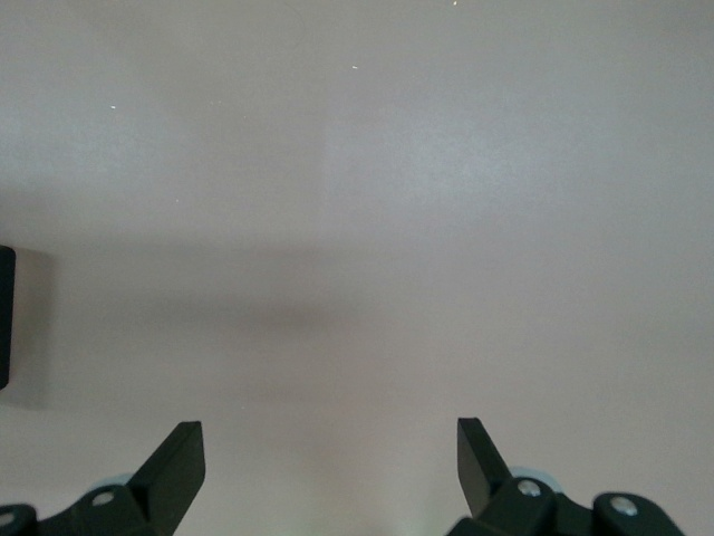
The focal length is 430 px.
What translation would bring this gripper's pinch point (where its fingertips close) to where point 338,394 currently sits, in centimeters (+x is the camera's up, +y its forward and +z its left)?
(-12.8, 48.4, 2.1)

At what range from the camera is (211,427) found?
0.664 metres

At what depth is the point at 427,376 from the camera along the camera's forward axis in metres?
0.638

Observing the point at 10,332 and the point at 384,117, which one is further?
the point at 10,332

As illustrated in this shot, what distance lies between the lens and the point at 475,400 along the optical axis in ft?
2.102

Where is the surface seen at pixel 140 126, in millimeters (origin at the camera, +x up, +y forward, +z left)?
(198, 594, 305)

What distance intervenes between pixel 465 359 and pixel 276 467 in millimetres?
339

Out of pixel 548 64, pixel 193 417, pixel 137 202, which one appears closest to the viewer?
pixel 548 64

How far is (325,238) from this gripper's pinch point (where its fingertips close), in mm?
461

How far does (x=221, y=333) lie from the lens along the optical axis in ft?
2.097

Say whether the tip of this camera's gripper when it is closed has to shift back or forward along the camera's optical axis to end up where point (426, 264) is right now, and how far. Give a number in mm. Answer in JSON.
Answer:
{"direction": "forward", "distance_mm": 448}

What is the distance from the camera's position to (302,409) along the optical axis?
65.4 cm

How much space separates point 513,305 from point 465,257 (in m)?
0.099

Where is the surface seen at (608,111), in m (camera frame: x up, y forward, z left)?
(0.211, 0.570, -0.331)

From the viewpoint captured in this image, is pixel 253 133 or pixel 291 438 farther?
pixel 291 438

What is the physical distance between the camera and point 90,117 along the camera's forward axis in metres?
0.595

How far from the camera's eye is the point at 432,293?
618mm

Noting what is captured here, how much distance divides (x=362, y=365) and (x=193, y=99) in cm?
44.2

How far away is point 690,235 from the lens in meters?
0.591

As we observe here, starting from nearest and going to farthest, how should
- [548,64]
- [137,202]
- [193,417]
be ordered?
[548,64]
[137,202]
[193,417]

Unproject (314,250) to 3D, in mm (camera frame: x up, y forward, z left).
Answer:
(27, 614, 65)

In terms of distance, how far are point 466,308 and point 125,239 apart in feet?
1.650

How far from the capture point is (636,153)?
577mm

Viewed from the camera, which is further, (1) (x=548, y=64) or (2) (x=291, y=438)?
(2) (x=291, y=438)

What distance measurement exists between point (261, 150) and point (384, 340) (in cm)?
31.9

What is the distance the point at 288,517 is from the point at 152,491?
665 mm

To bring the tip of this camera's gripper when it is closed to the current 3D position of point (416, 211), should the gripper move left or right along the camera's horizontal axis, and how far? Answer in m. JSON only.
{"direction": "right", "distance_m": 0.090}
